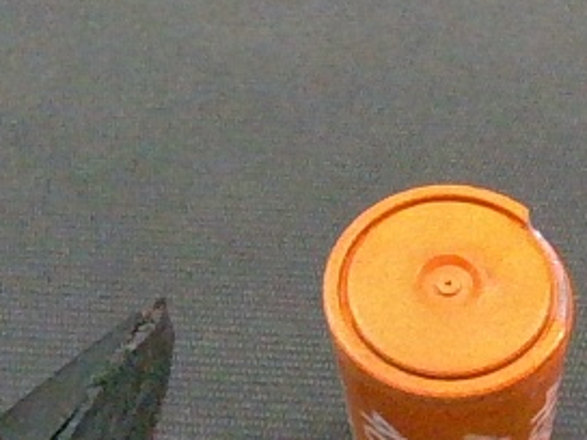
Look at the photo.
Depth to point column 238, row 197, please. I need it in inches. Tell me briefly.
Approximately 11.2 inches.
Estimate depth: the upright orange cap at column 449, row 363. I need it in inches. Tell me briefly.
5.8 inches, roughly.
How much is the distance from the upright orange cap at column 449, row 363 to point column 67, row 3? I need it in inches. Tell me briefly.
It's about 11.0 inches.
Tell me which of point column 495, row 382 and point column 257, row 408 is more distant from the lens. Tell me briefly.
Probably point column 257, row 408.
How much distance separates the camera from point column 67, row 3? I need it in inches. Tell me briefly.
Maybe 14.6 inches.
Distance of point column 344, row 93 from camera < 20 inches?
yes
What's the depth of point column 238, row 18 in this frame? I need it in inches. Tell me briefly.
About 13.8 inches from the camera.
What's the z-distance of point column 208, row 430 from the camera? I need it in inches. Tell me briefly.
Roughly 9.2 inches.
